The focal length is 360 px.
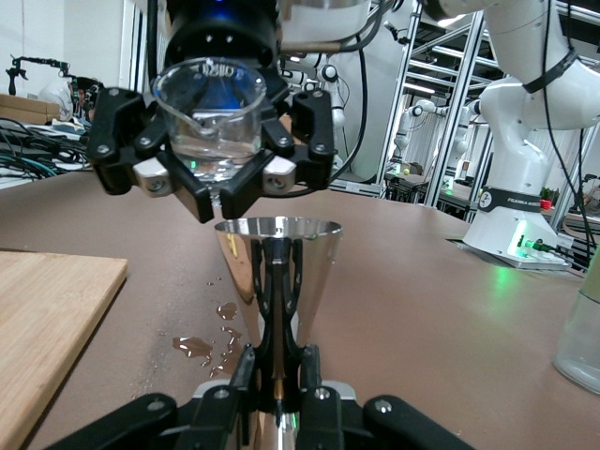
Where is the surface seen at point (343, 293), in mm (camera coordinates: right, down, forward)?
(51, 81, 457)

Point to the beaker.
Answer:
[209, 121]

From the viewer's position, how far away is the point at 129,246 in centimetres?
48.1

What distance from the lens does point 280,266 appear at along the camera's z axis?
4.56 inches

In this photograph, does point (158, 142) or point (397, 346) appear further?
point (397, 346)

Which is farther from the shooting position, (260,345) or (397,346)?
(397,346)

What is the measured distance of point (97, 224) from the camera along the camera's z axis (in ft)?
1.785

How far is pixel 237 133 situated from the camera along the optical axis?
18.8 centimetres

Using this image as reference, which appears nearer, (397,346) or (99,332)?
(99,332)

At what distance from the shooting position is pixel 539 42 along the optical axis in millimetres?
562

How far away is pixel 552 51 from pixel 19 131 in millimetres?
1217

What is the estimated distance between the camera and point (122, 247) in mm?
469

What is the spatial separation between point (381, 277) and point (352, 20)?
1.202 feet

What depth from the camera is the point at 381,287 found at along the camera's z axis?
0.504 metres

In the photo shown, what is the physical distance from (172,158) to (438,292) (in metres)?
0.448

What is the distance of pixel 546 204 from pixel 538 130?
0.163m

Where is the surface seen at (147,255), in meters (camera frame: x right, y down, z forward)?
(-0.197, 0.034, 0.460)

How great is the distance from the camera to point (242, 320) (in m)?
0.349
